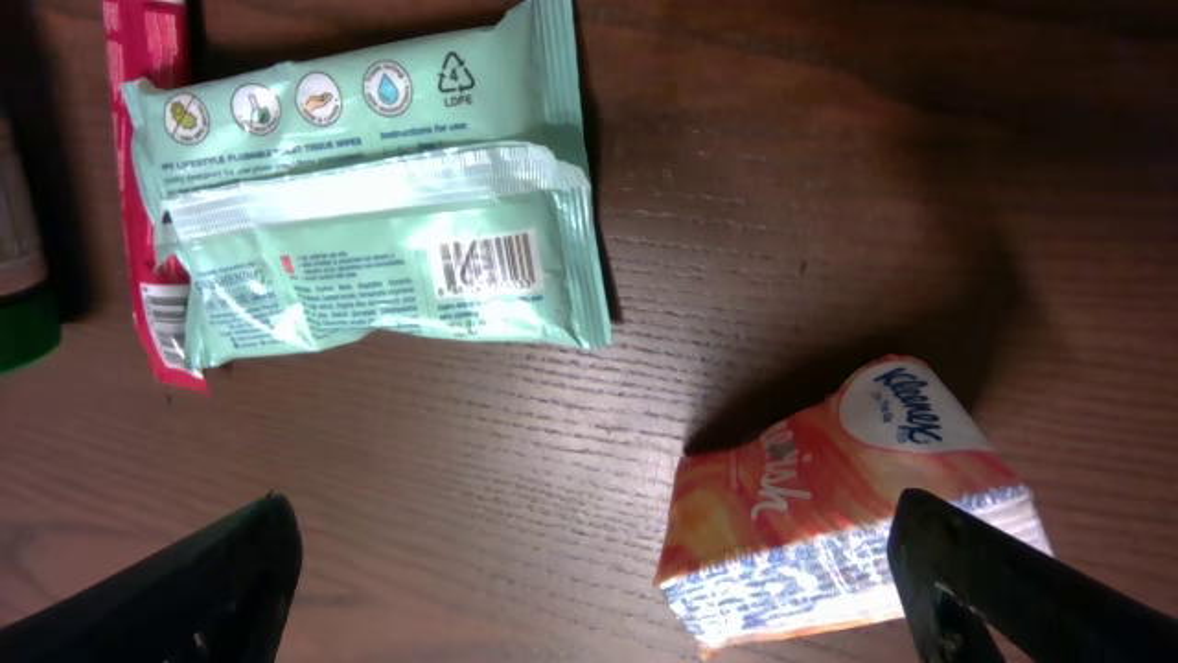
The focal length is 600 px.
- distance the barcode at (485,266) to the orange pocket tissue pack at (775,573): 97 millimetres
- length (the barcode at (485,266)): 28 millimetres
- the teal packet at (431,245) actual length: 116 millimetres
